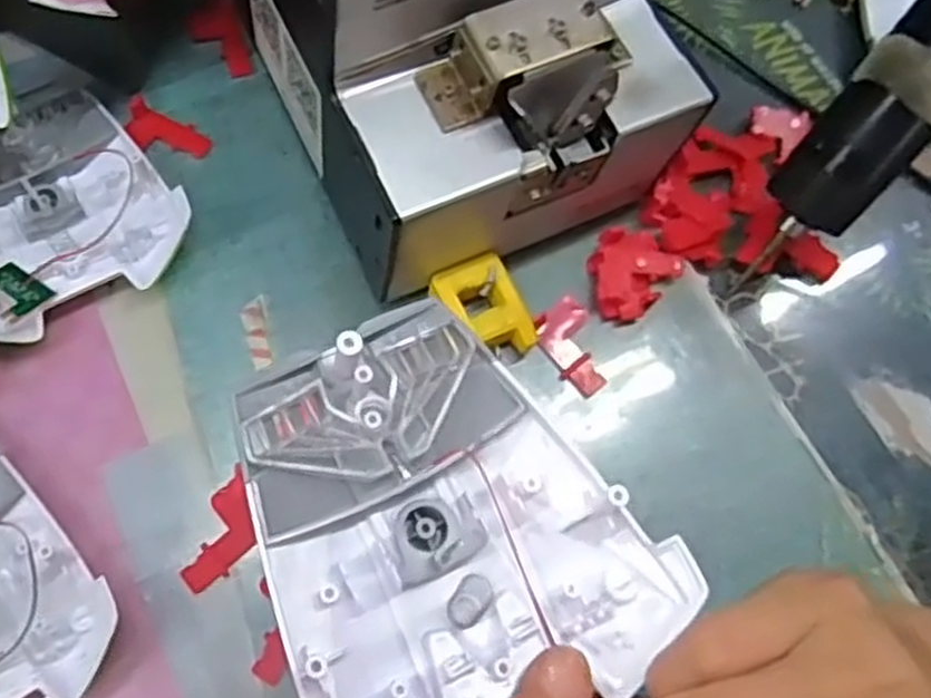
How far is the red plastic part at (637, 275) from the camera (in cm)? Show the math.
Edges: (657, 238), (594, 304)
Real size ≈ 3.8 cm
Apparent size = √((657 − 594)² + (304 − 238)²) = 91 px
Focal length ≈ 860 px
Distance = focal length × real size ÷ apparent size = 860 × 3.8 ÷ 91 = 35.9 cm
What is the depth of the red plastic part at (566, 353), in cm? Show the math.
Edges: (563, 297), (589, 398)
Real size ≈ 4.1 cm
Apparent size = √((589 − 563)² + (398 − 297)²) = 104 px
Distance = focal length × real size ÷ apparent size = 860 × 4.1 ÷ 104 = 33.9 cm
